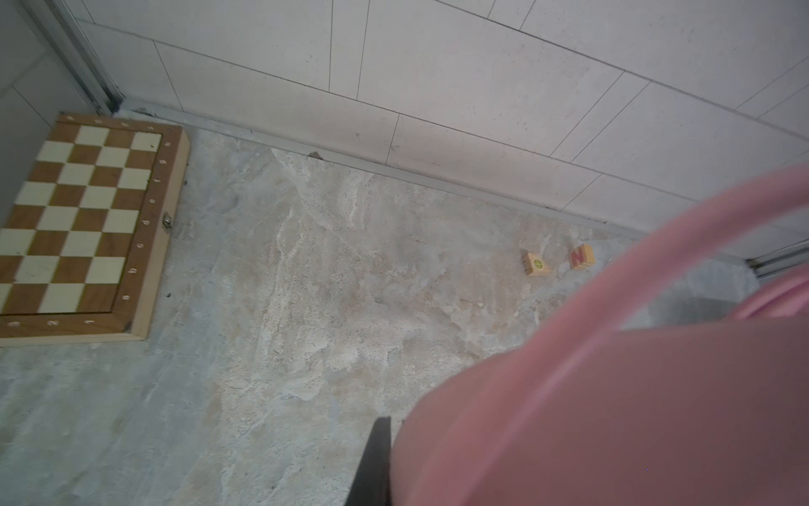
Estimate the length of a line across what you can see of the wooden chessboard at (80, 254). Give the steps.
Actual size: about 24.0 cm
Endpoints: (61, 342), (110, 118)
Size in the image = sqrt((110 - 61)^2 + (342 - 118)^2) = 229 px
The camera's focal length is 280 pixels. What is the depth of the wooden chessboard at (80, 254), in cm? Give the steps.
Distance from the camera = focal length * actual size / size in the image = 280 * 24.0 / 229 = 29.3 cm
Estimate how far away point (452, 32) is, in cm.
30.8
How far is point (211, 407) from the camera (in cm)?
27.0
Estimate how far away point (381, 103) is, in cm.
38.3
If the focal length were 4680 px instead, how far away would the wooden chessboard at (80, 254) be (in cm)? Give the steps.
Distance from the camera = focal length * actual size / size in the image = 4680 * 24.0 / 229 = 490.5 cm
